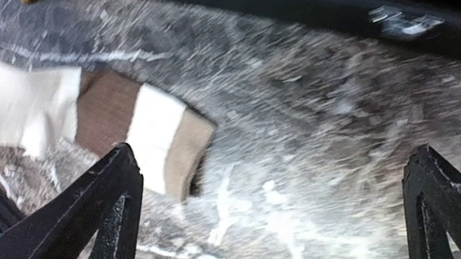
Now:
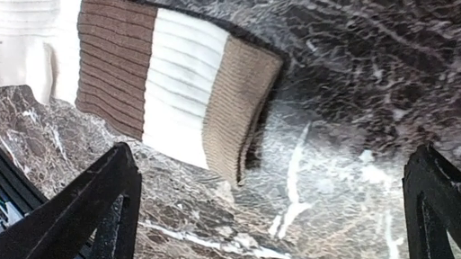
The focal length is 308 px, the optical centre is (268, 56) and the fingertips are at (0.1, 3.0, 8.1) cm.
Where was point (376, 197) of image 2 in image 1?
[278, 215]
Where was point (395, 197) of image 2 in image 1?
[292, 215]
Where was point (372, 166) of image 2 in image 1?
[273, 192]
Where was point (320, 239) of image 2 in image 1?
[243, 246]
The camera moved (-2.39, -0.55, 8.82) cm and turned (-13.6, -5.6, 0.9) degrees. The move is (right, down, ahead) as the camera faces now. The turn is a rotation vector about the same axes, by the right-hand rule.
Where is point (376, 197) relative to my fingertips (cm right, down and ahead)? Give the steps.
Same point in image 1: (278, 215)
Lens distortion: too large to triangulate
Estimated depth ≈ 13.3 cm
Right of the camera ≈ 5.3 cm
Down from the camera ≈ 6.8 cm
From the fingertips = (right, down, depth) − fingertips = (5.3, 6.8, 13.3) − (0.1, 3.0, 8.1) = (5.2, 3.8, 5.2) cm
Between the fingers? no
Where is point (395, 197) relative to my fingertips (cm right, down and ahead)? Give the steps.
Same point in image 1: (292, 215)
Lens distortion: too large to triangulate
Estimated depth ≈ 13.0 cm
Right of the camera ≈ 6.1 cm
Down from the camera ≈ 6.8 cm
From the fingertips = (right, down, depth) − fingertips = (6.1, 6.8, 13.0) − (0.1, 3.0, 8.1) = (6.0, 3.8, 4.9) cm
Between the fingers? no
